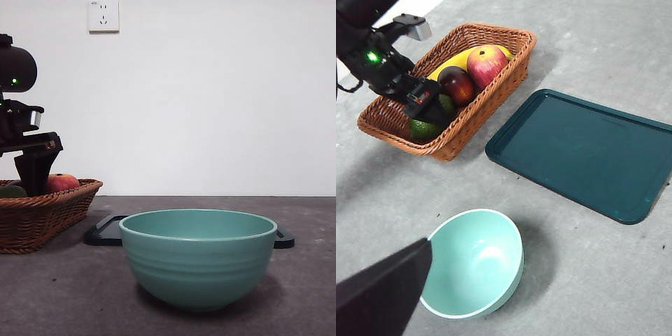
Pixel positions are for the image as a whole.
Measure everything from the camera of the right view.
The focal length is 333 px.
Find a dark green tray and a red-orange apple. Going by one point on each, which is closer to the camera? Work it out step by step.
Dark green tray: at (589, 150), depth ~ 47.5 cm
Red-orange apple: at (487, 63), depth ~ 53.5 cm
Compare the depths: 47.5 < 53.5
Closer: dark green tray
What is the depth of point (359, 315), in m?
0.08
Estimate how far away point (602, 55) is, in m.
0.60
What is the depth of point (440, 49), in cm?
62.4
